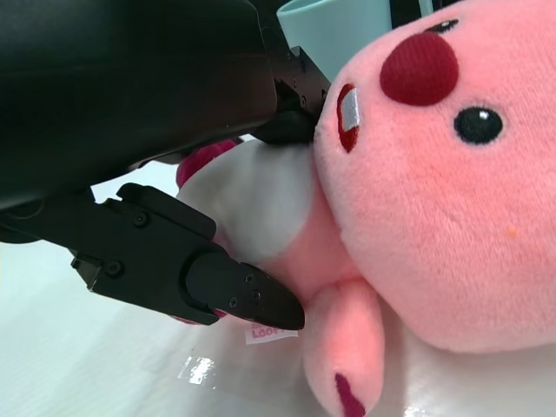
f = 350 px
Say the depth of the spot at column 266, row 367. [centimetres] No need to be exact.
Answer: 14 centimetres
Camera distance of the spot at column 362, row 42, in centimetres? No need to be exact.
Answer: 27 centimetres
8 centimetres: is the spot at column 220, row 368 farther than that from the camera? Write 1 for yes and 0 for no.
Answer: 1
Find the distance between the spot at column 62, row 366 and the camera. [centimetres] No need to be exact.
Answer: 18 centimetres
